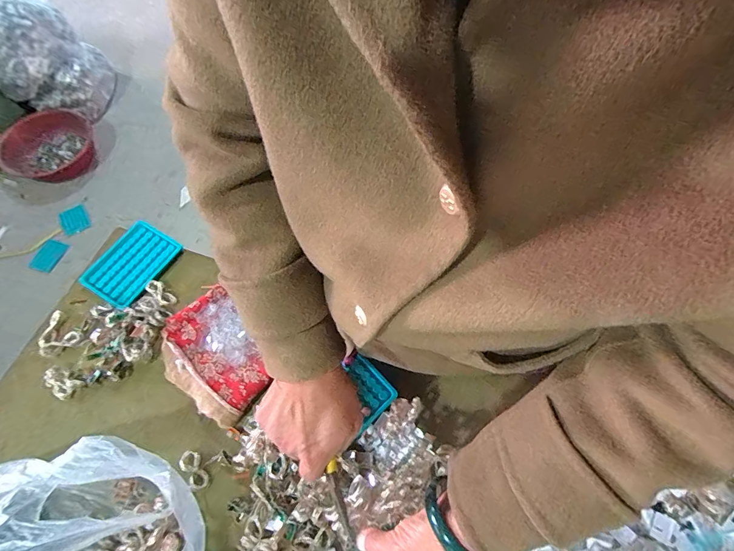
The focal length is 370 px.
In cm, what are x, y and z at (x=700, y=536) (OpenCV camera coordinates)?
(34.6, 27.0, 38.4)

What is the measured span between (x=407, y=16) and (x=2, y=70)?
192.9 centimetres

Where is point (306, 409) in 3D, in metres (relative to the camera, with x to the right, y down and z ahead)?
(-0.052, 0.117, 0.321)

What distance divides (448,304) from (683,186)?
0.106 meters

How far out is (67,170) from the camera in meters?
1.450

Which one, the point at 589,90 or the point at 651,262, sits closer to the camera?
the point at 589,90

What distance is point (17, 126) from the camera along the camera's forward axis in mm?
1443

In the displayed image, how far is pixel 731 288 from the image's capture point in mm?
120

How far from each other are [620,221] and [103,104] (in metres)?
2.094

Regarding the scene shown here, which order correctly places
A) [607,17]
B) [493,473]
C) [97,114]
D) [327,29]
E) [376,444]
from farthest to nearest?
[97,114] → [376,444] → [493,473] → [327,29] → [607,17]

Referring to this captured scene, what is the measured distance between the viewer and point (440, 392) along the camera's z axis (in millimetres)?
505

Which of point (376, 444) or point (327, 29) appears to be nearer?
point (327, 29)

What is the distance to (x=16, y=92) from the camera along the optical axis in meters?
1.415

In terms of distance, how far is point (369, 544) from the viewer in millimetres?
323

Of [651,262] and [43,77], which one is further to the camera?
[43,77]

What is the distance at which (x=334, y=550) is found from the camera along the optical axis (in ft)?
1.373

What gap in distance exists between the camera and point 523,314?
168mm

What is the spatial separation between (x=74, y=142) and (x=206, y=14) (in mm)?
1814

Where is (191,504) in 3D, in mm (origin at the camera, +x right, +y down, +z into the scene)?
(-191, 249, 402)

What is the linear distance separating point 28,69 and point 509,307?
1959mm

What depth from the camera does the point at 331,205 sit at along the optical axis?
0.723 feet

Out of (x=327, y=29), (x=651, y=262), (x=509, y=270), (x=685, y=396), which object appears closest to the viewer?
(x=651, y=262)

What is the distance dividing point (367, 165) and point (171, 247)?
1.677ft
